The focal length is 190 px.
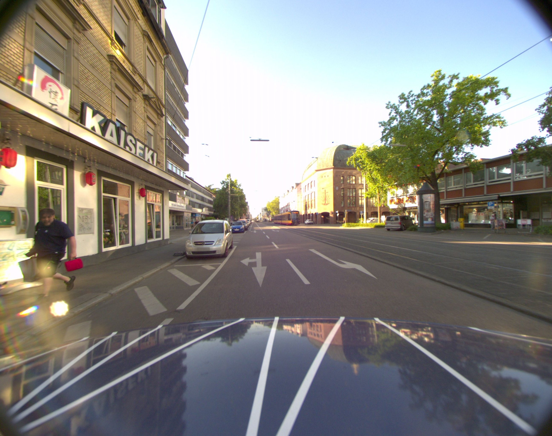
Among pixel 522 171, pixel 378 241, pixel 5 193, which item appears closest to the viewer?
pixel 5 193

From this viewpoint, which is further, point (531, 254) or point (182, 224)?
point (182, 224)

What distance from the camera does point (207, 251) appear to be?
24.7 feet

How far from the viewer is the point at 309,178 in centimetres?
6704

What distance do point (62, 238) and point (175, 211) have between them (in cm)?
2568

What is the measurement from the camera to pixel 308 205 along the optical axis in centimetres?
6882

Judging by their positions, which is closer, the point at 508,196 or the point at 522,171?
the point at 522,171

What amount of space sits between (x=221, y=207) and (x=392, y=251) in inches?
2092

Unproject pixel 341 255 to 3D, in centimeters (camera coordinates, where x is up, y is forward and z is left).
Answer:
(-154, 848, -282)

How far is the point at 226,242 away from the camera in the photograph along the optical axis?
8447mm

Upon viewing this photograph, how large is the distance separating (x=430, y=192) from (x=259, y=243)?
1855 cm

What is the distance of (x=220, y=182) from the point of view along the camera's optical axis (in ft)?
181

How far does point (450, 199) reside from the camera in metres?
27.0

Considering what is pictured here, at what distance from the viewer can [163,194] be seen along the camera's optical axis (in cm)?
1217

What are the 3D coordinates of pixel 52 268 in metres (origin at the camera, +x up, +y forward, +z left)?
(-0.92, 3.72, 4.31)

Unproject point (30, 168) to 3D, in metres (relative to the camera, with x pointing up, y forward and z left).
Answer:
(1.31, 4.91, 6.25)

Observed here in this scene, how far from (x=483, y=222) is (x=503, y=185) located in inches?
251

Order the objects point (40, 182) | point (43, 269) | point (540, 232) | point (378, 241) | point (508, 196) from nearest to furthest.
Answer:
1. point (43, 269)
2. point (40, 182)
3. point (378, 241)
4. point (540, 232)
5. point (508, 196)

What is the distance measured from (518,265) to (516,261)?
73 cm

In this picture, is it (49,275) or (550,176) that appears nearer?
(49,275)

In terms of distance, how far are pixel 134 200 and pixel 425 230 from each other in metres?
24.8

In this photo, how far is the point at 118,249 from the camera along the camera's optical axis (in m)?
8.12

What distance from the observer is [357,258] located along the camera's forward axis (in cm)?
779
